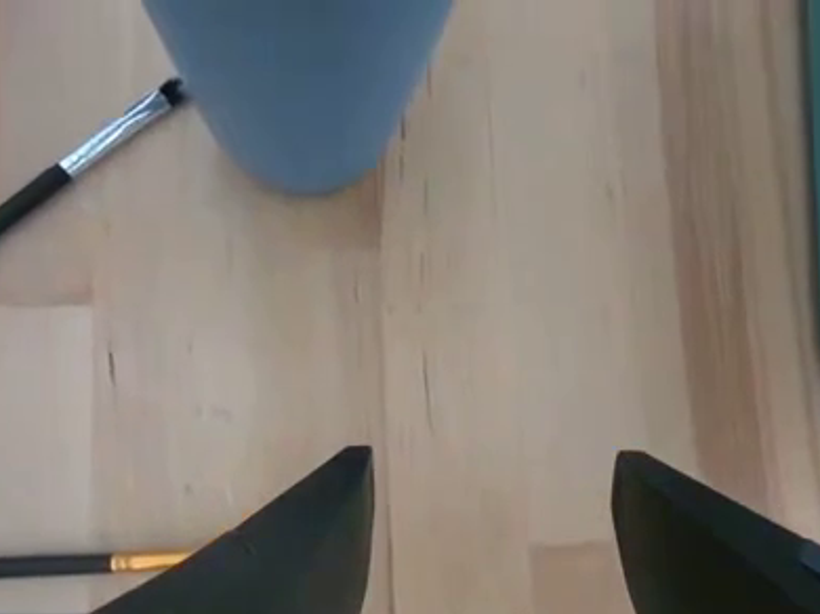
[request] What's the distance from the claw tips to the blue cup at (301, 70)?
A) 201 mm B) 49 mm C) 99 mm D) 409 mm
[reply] C) 99 mm
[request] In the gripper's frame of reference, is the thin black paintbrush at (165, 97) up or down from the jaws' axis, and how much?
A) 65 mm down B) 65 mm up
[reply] B) 65 mm up
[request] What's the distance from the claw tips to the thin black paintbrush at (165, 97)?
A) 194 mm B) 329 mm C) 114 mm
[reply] A) 194 mm
